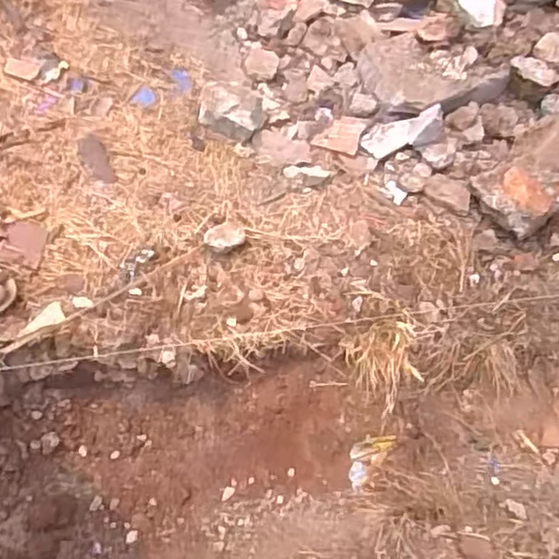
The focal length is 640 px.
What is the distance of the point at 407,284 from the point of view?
3.824 ft

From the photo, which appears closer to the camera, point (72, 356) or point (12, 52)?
point (72, 356)

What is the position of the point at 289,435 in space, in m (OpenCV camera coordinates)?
(0.019, 0.280, 1.139)

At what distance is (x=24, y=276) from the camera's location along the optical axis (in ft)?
3.559

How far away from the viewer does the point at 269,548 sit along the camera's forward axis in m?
1.017

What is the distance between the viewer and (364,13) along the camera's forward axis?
1.487 metres

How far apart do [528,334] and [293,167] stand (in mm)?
556

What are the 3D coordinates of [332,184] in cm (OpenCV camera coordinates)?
(10.5, -18.9, 126.5)

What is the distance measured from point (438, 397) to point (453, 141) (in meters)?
0.544

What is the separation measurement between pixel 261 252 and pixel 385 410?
14.24 inches

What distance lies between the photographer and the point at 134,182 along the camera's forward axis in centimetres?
121.3

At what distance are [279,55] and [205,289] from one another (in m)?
0.610

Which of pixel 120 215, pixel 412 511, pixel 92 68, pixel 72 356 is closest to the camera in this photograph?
pixel 412 511

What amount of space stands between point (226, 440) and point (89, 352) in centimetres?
30.5

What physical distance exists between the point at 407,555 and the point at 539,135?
0.847 metres

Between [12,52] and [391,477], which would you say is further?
[12,52]

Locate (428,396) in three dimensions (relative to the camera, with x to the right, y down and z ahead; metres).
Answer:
(0.262, 0.205, 1.109)

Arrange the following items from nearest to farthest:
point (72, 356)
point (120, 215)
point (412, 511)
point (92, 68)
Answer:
point (412, 511) → point (72, 356) → point (120, 215) → point (92, 68)

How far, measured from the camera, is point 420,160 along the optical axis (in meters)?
1.298

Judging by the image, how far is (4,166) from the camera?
1.199 metres

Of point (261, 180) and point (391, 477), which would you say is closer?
point (391, 477)

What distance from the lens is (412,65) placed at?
1367 millimetres

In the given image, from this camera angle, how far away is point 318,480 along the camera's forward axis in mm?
1090
